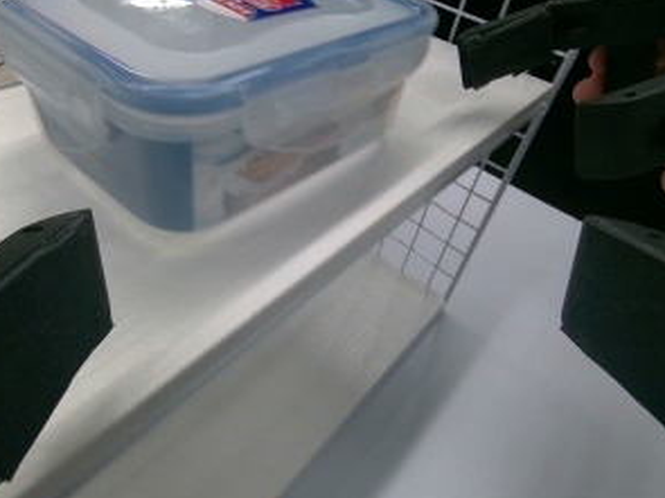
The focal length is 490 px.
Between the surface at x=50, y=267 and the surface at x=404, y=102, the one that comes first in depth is the surface at x=50, y=267.
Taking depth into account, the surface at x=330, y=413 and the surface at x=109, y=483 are 13.3 centimetres apart.
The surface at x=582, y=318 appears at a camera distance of 8.1 centimetres.
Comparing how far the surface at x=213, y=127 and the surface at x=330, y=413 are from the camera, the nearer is the surface at x=213, y=127.
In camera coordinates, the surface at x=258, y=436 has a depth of 29.3 centimetres.
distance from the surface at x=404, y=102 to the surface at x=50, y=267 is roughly 18.9 centimetres
